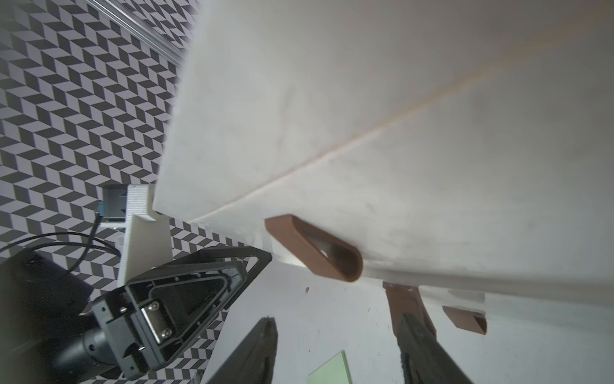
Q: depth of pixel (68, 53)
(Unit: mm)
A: 452 millimeters
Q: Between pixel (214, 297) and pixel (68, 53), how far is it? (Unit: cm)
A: 63.3 centimeters
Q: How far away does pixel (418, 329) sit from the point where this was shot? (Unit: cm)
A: 7.7 centimeters
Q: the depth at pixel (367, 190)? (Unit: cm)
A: 4.6 centimeters
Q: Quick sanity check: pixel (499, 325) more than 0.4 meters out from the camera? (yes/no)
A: no
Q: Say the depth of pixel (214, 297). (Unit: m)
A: 0.176 meters
